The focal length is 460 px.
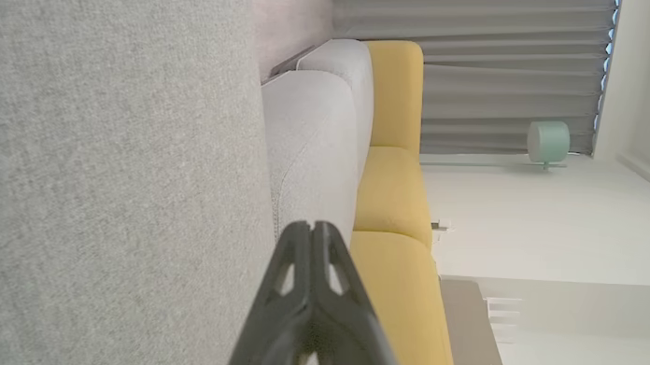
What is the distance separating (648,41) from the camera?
334.0 centimetres

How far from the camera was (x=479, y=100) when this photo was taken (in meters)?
3.645

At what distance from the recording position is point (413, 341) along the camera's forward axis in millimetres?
1193

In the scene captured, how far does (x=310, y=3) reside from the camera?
2575 millimetres

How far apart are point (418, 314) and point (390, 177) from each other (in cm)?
111.4

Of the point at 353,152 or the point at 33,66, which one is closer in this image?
the point at 33,66

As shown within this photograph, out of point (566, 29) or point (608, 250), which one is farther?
point (566, 29)

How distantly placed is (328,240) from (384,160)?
100.58 inches

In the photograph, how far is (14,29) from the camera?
130 mm

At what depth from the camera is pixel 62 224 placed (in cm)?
14.8

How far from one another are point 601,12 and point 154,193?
3943mm

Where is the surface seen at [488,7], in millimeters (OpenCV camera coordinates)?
(1190, -1279, 3407)

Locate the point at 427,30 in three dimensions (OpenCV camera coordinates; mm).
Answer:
(766, -1145, 3512)

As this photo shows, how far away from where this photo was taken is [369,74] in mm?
2464

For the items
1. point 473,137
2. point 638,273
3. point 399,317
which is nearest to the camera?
point 399,317

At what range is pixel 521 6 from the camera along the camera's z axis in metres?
3.379

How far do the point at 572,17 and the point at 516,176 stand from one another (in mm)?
1232

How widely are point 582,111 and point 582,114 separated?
0.022m

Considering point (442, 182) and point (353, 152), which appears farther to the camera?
point (442, 182)

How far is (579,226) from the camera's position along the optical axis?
8.215 feet

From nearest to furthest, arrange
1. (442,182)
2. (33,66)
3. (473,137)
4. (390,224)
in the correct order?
(33,66)
(390,224)
(442,182)
(473,137)

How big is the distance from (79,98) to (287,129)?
697 millimetres

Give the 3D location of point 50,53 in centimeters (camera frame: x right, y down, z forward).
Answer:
(-8.8, -4.1, 14.3)
